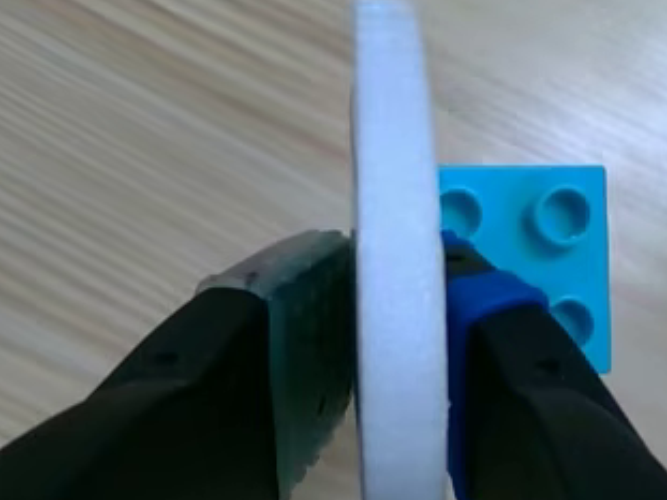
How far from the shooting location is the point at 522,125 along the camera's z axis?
0.224m

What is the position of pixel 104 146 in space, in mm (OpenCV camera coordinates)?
(-58, -27, 227)

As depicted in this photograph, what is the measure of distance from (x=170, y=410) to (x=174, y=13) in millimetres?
171

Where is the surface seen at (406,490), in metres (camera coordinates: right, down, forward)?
(0.007, 0.023, 0.079)

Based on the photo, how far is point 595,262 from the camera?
0.453 ft

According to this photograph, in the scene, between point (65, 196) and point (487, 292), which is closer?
point (487, 292)

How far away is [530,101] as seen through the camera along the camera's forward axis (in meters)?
0.225

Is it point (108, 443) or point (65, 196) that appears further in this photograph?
point (65, 196)

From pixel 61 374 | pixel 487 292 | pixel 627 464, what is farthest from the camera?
pixel 61 374

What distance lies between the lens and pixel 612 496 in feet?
0.217

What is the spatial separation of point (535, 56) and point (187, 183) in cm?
9.9

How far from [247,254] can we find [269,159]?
0.025 m

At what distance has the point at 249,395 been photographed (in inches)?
3.84

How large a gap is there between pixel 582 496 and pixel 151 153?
17.9 centimetres

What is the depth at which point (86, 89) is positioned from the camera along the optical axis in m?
0.229

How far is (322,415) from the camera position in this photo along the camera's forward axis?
123 millimetres

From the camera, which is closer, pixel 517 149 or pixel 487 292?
pixel 487 292

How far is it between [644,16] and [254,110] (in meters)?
0.112

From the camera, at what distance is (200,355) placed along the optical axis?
0.090 meters

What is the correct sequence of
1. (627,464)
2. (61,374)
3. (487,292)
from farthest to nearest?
(61,374), (487,292), (627,464)

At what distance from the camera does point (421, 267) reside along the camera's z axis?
0.258 feet

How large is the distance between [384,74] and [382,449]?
3.9cm

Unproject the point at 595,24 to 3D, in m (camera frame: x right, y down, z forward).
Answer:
(0.073, -0.064, 0.228)
